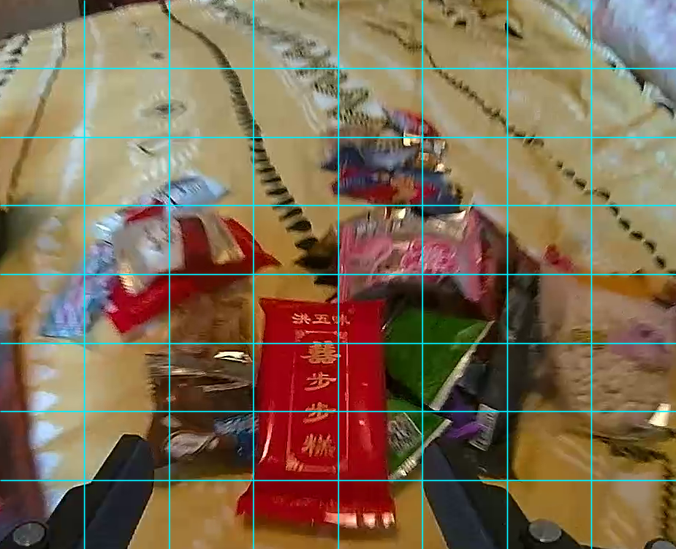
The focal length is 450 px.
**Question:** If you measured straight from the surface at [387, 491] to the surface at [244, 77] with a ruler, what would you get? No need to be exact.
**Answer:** approximately 21 inches

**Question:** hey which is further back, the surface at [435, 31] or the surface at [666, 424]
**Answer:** the surface at [435, 31]

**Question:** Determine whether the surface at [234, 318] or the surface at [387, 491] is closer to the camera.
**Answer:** the surface at [387, 491]

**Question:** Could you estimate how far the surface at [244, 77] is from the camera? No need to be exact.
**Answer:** approximately 21 inches

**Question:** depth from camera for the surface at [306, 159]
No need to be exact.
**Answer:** approximately 16 inches

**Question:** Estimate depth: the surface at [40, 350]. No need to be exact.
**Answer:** approximately 8 inches

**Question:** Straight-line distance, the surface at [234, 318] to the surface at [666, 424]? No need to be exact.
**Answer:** approximately 11 inches

